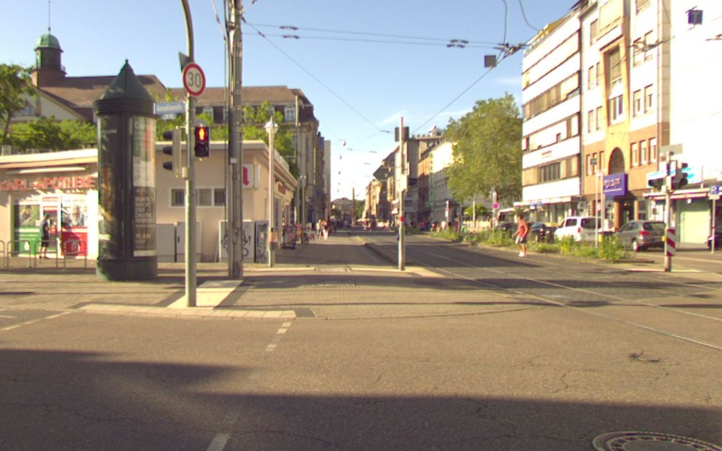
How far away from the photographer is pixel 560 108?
62.6 meters

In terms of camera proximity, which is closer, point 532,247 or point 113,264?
point 113,264

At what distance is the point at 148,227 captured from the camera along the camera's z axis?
17074 millimetres

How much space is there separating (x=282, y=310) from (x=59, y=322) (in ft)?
11.3

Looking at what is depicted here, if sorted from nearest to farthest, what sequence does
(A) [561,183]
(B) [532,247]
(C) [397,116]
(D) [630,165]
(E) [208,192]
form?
(C) [397,116] → (E) [208,192] → (B) [532,247] → (D) [630,165] → (A) [561,183]

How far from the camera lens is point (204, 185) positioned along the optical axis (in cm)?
2334

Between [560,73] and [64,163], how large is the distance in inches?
1885

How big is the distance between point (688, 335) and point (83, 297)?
10369 mm

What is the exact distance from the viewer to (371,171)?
20.6m

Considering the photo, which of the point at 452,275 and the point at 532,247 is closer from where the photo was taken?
the point at 452,275

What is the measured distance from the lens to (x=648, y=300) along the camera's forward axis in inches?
489

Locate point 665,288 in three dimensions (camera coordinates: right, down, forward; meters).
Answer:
(5.85, 1.20, 14.39)

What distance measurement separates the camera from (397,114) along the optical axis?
66.9 feet

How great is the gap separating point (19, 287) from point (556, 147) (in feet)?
182

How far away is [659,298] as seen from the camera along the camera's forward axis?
1249 cm

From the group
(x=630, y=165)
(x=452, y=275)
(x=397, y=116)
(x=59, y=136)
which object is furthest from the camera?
(x=630, y=165)

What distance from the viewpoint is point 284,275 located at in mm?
17024

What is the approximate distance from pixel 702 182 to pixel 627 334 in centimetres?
3027

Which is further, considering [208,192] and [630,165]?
[630,165]

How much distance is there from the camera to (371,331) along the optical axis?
29.2 ft

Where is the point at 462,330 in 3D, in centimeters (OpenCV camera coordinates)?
(123, 127, 885)

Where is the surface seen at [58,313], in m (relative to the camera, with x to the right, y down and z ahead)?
(-5.02, 1.42, 11.00)

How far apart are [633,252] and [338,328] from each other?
18.8 metres
